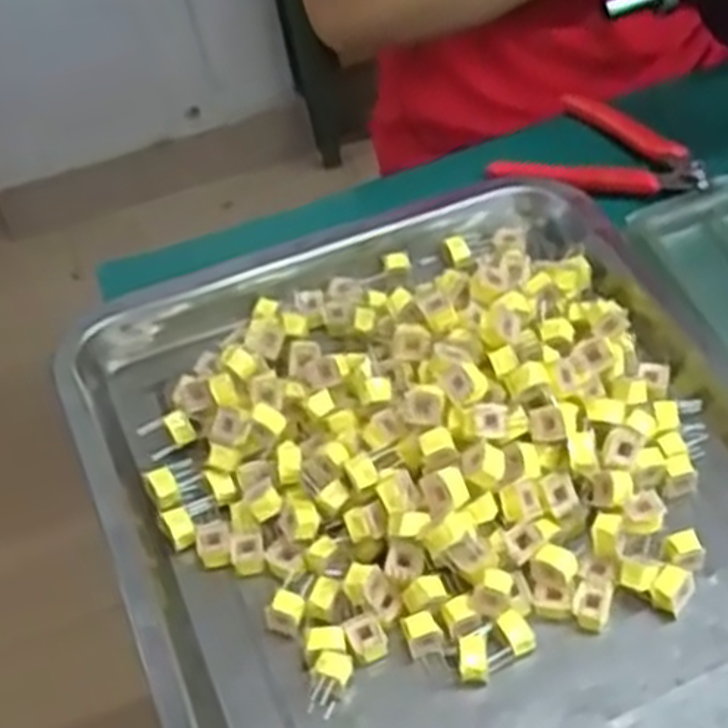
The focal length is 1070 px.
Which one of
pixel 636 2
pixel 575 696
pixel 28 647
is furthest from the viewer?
pixel 28 647

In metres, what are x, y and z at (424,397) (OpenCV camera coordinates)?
(0.025, 0.014, 0.444)

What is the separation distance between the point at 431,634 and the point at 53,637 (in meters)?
0.993

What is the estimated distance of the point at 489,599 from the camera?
1.353 feet

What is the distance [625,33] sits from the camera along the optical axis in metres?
0.825

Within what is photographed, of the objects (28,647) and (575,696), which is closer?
(575,696)

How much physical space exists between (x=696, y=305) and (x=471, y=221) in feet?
0.419

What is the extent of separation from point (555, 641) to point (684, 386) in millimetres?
149

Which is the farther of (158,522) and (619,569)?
(158,522)

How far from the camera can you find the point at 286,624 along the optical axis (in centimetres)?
43.2

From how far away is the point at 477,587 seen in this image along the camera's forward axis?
1.349 ft

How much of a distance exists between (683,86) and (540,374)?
28.3 cm

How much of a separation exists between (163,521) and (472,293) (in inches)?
6.71

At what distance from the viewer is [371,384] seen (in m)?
0.466

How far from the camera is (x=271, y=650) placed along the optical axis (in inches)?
17.22

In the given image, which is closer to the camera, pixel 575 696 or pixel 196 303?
pixel 575 696

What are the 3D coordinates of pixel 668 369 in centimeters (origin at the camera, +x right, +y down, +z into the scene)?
(14.3, 0.2, 49.8)

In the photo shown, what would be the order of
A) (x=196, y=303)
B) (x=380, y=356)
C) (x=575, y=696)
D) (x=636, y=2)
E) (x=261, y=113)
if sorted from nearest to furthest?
(x=575, y=696)
(x=380, y=356)
(x=196, y=303)
(x=636, y=2)
(x=261, y=113)

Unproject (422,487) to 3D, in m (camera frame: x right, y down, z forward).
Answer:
(0.024, 0.050, 0.432)

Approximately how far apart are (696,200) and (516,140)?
0.394 feet

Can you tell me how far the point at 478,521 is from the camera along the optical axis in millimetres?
432

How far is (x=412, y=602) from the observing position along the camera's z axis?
42.1cm

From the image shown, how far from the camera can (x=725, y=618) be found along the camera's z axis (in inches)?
16.30
